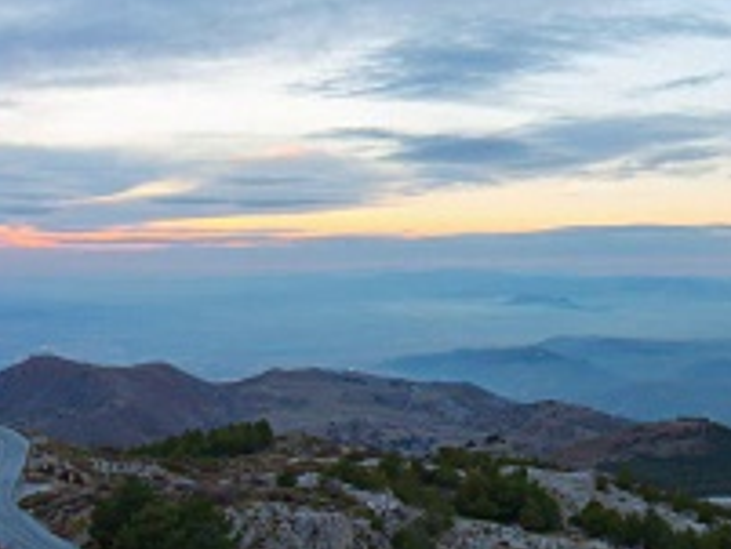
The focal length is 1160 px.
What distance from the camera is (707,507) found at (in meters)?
42.0

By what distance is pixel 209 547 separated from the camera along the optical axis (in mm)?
29712

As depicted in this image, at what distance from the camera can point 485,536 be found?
32.3m

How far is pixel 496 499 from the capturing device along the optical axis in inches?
1393

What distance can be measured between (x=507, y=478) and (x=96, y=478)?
13.9m

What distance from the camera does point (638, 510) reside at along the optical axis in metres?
38.0

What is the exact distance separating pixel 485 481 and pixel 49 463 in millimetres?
17444

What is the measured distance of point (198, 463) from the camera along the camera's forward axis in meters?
43.6

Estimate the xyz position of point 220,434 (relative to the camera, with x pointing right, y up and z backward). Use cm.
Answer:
(-534, -642, -4845)

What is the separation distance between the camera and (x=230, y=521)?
102ft

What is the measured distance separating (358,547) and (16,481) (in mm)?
15817

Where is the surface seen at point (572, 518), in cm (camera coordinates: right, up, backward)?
(659, -777, -3616)

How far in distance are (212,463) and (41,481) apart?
541 centimetres

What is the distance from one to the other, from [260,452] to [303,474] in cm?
904

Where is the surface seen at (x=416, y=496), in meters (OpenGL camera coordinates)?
(1.65, -6.59, -34.69)

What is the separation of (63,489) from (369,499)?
35.4ft

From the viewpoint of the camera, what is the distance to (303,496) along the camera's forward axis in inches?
1332

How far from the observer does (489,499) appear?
35284 millimetres
